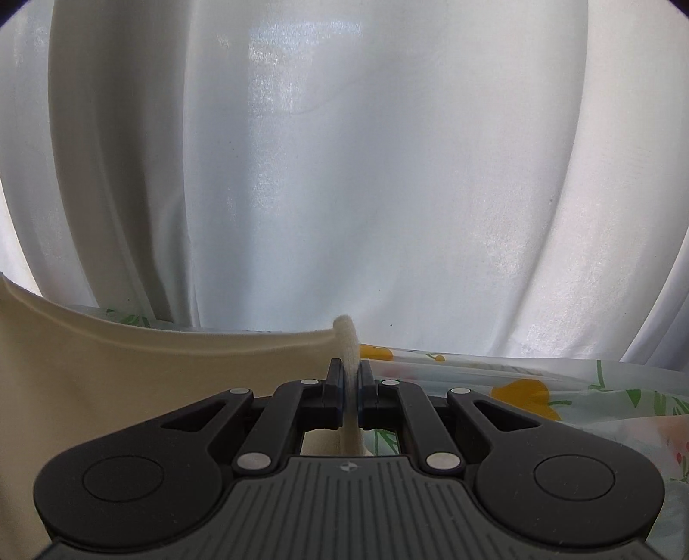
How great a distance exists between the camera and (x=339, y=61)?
18.8 cm

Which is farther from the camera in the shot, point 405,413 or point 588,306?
point 588,306

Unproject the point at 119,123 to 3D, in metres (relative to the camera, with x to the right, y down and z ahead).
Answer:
(-0.206, -0.151, 0.205)

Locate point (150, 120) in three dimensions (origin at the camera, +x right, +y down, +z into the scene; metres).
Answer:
(-0.175, -0.150, 0.214)

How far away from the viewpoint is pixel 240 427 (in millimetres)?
75

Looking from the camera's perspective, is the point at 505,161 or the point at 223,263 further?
the point at 223,263

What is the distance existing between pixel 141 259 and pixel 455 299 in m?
0.33

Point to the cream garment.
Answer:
[129,379]

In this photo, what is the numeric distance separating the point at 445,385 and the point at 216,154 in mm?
281

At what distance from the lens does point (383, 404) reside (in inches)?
3.60

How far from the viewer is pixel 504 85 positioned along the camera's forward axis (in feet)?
0.59

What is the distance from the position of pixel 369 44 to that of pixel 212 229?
0.673 ft

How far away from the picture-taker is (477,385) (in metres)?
0.28

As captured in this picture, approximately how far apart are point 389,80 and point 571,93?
0.14 meters

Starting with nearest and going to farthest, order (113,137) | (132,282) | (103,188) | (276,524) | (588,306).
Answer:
(276,524), (113,137), (103,188), (588,306), (132,282)

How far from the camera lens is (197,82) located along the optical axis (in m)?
0.20

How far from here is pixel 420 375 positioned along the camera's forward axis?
0.29 meters

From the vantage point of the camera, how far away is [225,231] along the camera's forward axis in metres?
0.27
